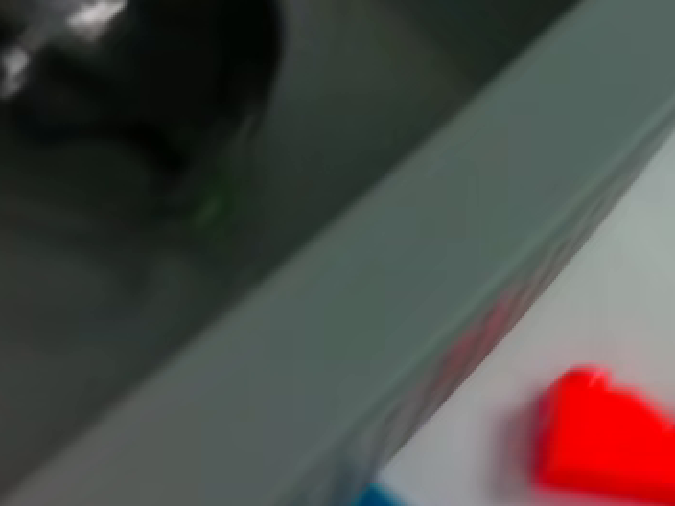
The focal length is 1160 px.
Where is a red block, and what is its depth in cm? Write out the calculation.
Position in the image: (614, 443)
Edge pixels: (613, 500), (631, 390)
Span in the image = √((631 - 613)² + (500 - 390)²) = 111 px
Physical span ≈ 2.2 cm
Depth = focal length · physical span / span in the image = 1160 · 2.2 / 111 = 23.0 cm
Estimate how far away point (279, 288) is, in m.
0.070
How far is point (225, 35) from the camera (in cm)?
18.5
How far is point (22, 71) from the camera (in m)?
0.216
